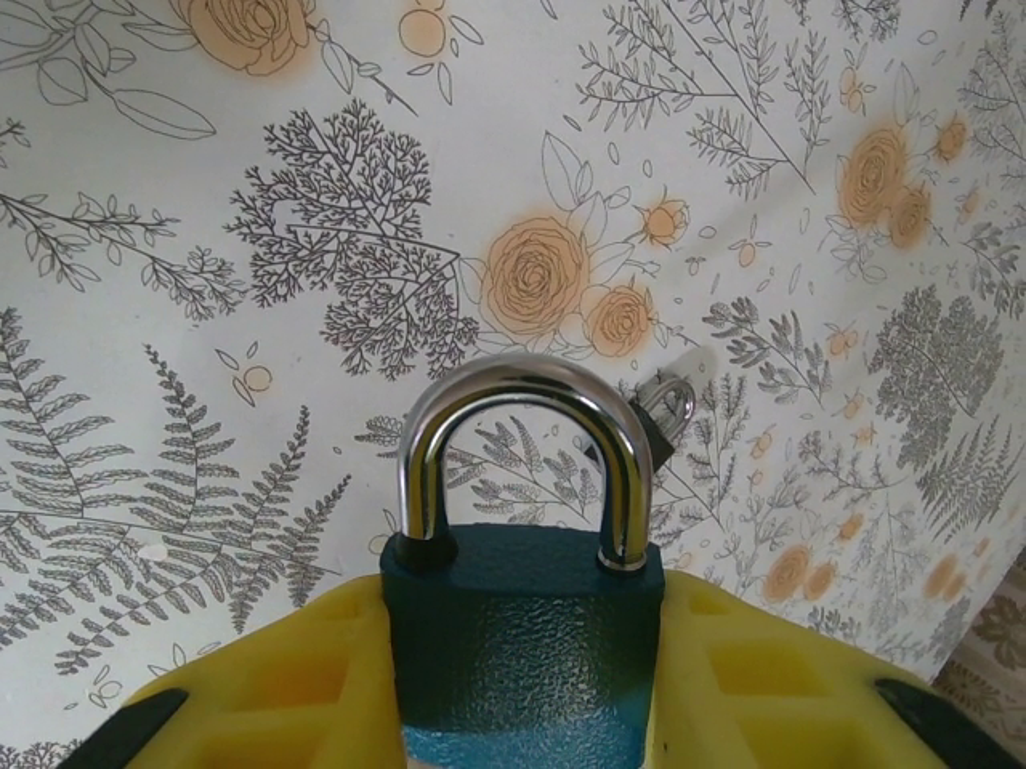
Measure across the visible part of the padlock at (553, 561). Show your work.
Actual size ≈ 3.8 cm
Edge pixels: (380, 561), (659, 561)
Size in pixels = 659 − 380 = 279 px
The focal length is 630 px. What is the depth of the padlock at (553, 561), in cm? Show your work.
Depth = focal length × actual size ÷ size in pixels = 630 × 3.8 ÷ 279 = 8.6 cm
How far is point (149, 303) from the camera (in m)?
0.153
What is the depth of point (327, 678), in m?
0.070
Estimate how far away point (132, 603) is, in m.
0.177
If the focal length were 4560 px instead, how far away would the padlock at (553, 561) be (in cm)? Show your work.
Depth = focal length × actual size ÷ size in pixels = 4560 × 3.8 ÷ 279 = 62.1 cm
